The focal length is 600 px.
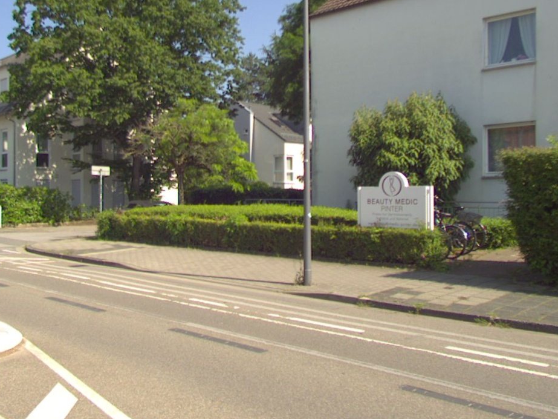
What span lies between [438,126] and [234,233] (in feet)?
19.7

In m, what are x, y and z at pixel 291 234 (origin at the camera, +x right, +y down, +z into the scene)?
(0.27, 0.57, 14.34)

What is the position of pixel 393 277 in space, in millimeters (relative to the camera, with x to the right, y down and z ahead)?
(1911, 1113, 10597)

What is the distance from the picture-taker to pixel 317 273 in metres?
11.3

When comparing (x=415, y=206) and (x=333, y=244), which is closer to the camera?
(x=415, y=206)

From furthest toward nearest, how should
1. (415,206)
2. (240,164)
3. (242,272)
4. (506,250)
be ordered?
(240,164) → (506,250) → (415,206) → (242,272)

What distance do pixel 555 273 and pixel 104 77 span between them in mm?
21594

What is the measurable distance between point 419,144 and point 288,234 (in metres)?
4.43

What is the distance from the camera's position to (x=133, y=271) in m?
11.3

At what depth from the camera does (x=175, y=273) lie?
1139cm

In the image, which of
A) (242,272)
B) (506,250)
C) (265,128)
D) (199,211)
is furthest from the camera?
(265,128)

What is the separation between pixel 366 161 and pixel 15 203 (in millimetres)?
17759

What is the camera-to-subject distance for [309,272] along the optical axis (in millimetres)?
10873

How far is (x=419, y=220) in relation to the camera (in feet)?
41.0

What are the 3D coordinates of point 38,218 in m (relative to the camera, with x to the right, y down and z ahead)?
(-11.71, 0.43, 28.34)

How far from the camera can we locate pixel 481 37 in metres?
17.5

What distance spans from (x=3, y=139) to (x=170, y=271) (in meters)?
27.7

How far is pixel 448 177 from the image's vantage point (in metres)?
17.0

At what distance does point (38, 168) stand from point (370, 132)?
23658 mm

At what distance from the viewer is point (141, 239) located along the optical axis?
17545 millimetres

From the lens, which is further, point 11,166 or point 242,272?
point 11,166

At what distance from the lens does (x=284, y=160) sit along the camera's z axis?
51.5 m

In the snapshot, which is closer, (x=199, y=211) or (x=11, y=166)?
(x=199, y=211)
